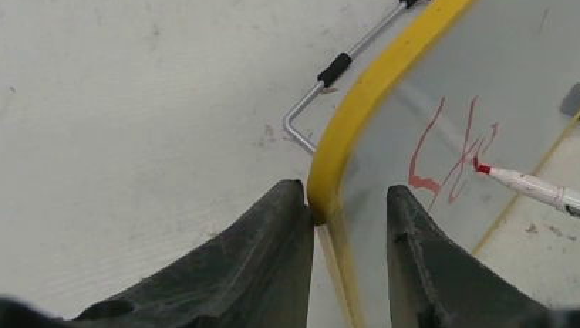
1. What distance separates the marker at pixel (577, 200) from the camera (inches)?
~9.2 inches.
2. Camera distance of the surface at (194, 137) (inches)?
~16.1 inches.
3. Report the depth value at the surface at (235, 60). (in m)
~0.426 meters.
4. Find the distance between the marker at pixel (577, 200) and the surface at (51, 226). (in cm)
~29.7 centimeters.
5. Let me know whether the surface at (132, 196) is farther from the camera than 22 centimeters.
Yep.
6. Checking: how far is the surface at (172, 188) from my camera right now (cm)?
~39.7 centimeters.
